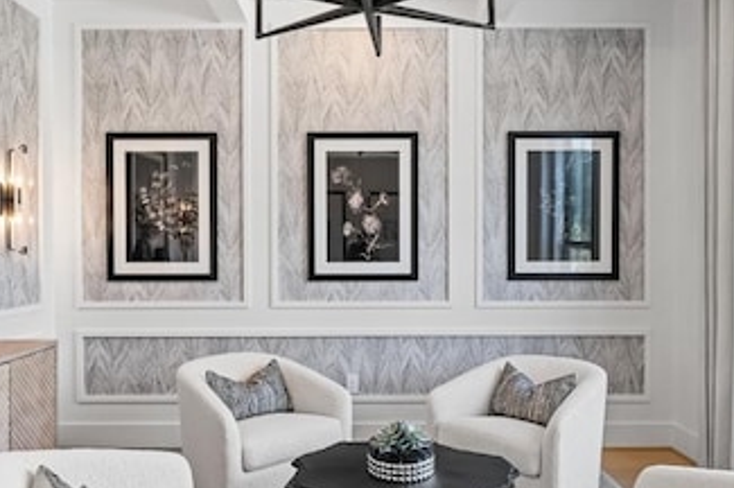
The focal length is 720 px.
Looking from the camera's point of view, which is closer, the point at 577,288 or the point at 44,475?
the point at 44,475

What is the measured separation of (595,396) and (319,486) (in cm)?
163

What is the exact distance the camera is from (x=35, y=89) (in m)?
4.67

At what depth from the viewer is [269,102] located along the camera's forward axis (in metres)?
4.91

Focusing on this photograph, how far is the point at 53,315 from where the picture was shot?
4829 millimetres

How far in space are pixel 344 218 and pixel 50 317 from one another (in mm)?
2085

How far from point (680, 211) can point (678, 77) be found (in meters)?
0.89

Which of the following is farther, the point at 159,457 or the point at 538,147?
the point at 538,147

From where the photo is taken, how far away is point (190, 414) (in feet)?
12.0

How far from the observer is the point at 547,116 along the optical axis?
4.93m

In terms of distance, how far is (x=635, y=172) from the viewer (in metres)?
4.93

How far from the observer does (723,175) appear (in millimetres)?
3960

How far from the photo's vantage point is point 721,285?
158 inches

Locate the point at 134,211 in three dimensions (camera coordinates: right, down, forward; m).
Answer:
(-1.60, -0.22, 4.90)

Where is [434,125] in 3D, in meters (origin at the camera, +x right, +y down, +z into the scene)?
(0.46, -0.81, 4.92)

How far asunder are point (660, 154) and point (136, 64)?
3631 mm

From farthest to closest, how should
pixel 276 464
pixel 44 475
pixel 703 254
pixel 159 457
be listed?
1. pixel 703 254
2. pixel 276 464
3. pixel 159 457
4. pixel 44 475

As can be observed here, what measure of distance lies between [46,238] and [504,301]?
3.11 metres

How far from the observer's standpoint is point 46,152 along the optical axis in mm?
4808

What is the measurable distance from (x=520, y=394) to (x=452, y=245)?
1.35 m

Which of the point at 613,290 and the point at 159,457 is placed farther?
the point at 613,290

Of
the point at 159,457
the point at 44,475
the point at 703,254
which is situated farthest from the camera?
the point at 703,254

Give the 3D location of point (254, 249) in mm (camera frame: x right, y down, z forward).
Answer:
(-776, 40, 4904)
